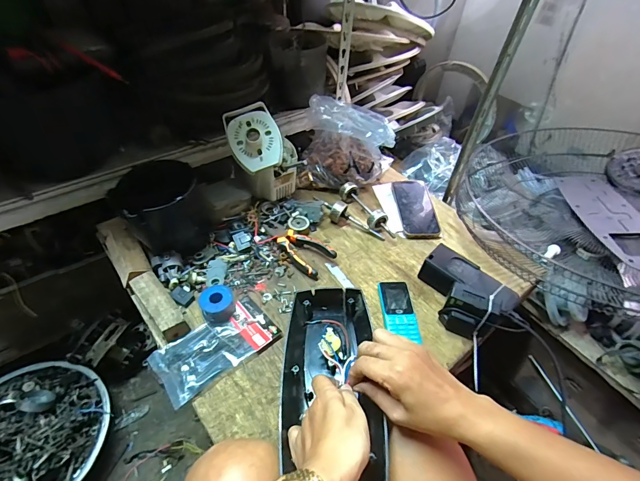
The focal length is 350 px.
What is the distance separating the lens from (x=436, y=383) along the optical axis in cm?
35.0

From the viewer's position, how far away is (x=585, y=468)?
0.294m

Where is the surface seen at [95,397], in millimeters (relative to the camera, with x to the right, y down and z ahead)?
(-459, 321, 725)

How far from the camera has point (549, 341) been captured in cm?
71.2

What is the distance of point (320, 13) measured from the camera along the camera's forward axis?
109.2 cm

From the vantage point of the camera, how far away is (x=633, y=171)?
754 mm

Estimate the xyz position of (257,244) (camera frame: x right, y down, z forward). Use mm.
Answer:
(-121, 7, 686)

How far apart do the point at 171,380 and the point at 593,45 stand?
1.306 metres

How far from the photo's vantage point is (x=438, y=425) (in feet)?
1.116

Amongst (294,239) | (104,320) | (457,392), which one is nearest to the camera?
(457,392)

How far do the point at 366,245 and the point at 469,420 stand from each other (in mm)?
417

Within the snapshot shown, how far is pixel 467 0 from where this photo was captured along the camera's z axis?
115.5 cm

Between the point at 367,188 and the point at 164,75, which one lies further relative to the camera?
the point at 367,188

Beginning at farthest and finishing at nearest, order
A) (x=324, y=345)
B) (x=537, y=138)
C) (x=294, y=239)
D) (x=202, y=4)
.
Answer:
(x=537, y=138)
(x=202, y=4)
(x=294, y=239)
(x=324, y=345)

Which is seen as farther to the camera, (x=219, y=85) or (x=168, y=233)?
(x=219, y=85)

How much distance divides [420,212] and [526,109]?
703 millimetres

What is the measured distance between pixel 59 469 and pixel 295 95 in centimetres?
88.5

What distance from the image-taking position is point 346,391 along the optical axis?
381 mm

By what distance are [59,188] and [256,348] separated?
0.472 metres

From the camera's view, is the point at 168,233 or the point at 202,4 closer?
the point at 168,233

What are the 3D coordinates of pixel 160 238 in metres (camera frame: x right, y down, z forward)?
(-0.272, -0.003, 0.605)

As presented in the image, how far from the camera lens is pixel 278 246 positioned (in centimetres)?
69.0

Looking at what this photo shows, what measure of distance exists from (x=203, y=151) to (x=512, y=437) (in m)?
0.741
